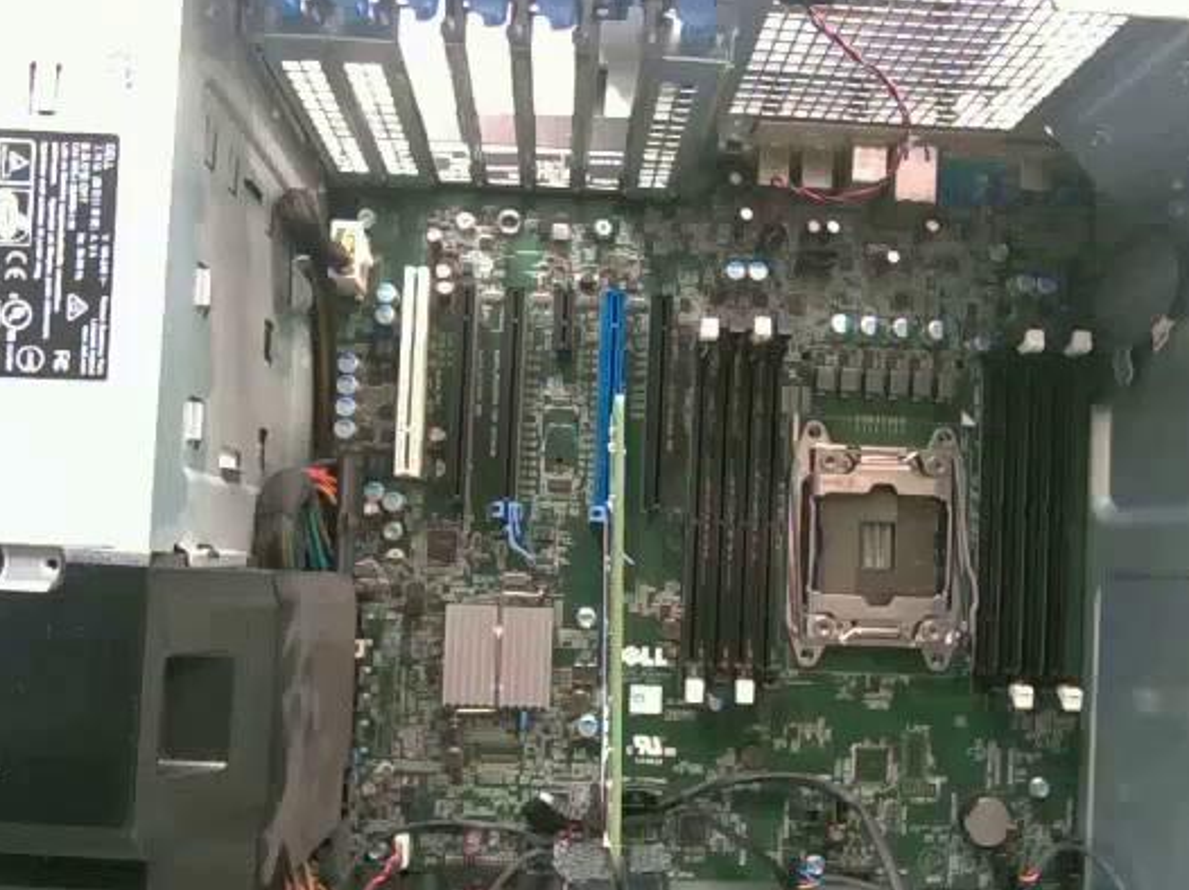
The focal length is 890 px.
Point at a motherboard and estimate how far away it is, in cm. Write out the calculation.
Position in the image: (710, 475)
Edge pixels: (344, 505), (1079, 526)
Apparent span = sqrt((1079 - 344)^2 + (526 - 505)^2) = 735 px
Physical span: about 31.1 cm
Distance from the camera = focal length * physical span / apparent span = 890 * 31.1 / 735 = 37.7 cm
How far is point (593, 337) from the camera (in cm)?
37.9
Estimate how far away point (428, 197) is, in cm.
38.6
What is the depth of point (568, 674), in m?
0.373
